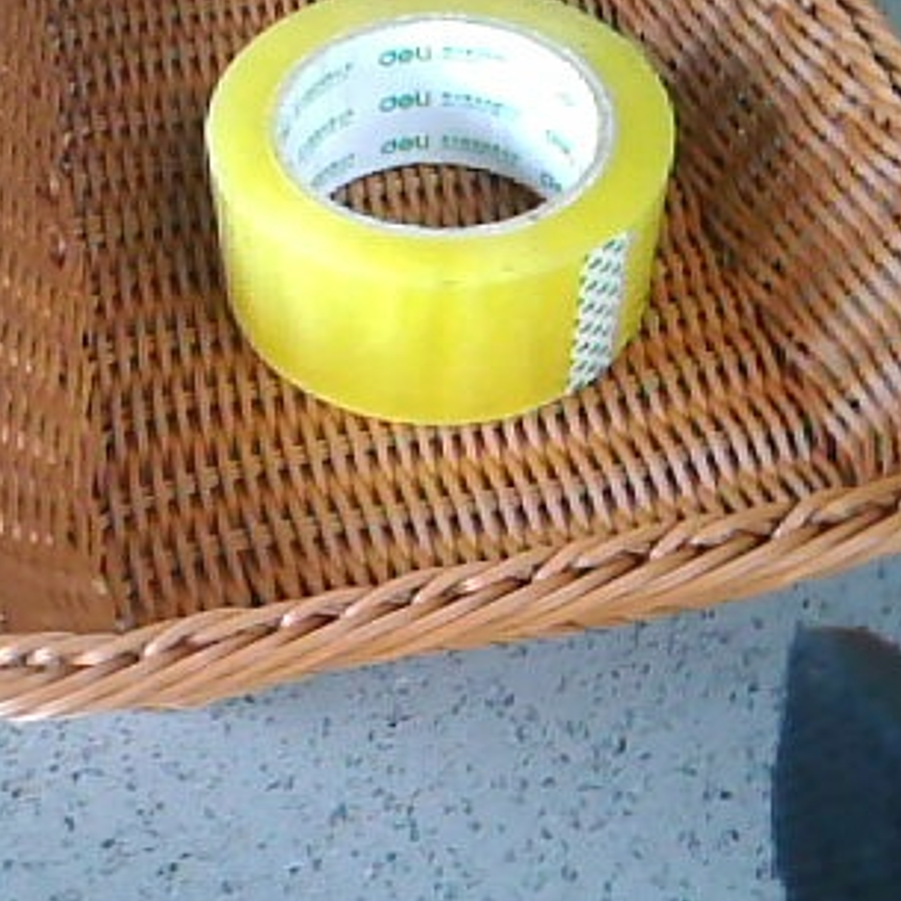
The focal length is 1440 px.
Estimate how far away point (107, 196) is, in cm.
40.0
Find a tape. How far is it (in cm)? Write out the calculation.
Position in the image: (391, 320)
Endpoints: (217, 202), (663, 202)
Span in pixels = 663 - 217 = 446 px
Physical span ≈ 10.1 cm
Depth = focal length · physical span / span in pixels = 1440 · 10.1 / 446 = 32.6 cm
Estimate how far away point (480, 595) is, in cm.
25.4
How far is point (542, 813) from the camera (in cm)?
29.8
